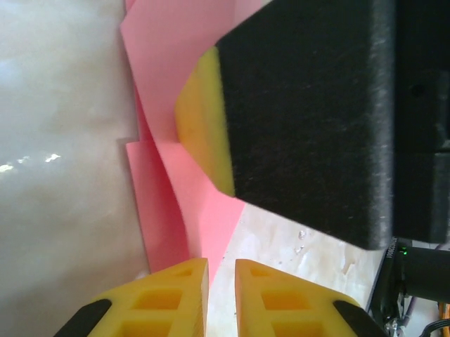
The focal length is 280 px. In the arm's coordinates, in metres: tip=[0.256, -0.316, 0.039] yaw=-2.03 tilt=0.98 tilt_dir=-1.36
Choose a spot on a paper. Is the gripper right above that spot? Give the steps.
Paper: at (166, 33)
Going straight down, the gripper lands at: (174, 260)
Gap right in the picture ≈ -0.008 m
Gap up in the picture ≈ 0.091 m
Picture right, in the arm's axes = (cos(yaw), sin(yaw)) = (cos(-2.03), sin(-2.03)) = (-0.443, -0.896)
Picture up, in the arm's axes = (-sin(yaw), cos(yaw)) = (0.896, -0.443)
Move = gap right · picture right + gap up · picture up = -0.008 · (-0.443, -0.896) + 0.091 · (0.896, -0.443) = (0.085, -0.033) m
Target = tip + move = (0.256, -0.316) + (0.085, -0.033) = (0.341, -0.349) m
Length of the move = √(0.085² + (-0.033)²) = 0.091 m
Lined up (within 0.02 m)? 0.091 ≥ 0.02, so no
